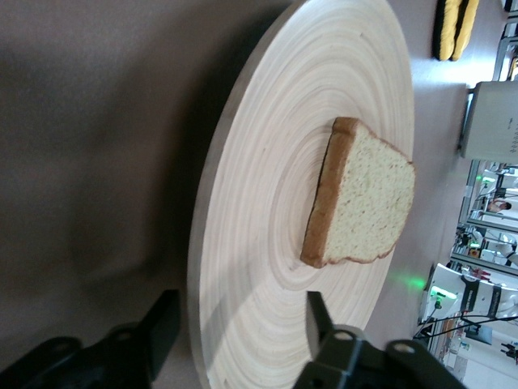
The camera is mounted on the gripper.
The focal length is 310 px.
Q: Please determine the vector pointing from the gripper's fingertips to the bread, with components in millimeters along the camera axes (x right, y down, z forward).
A: (96, -59, 96)
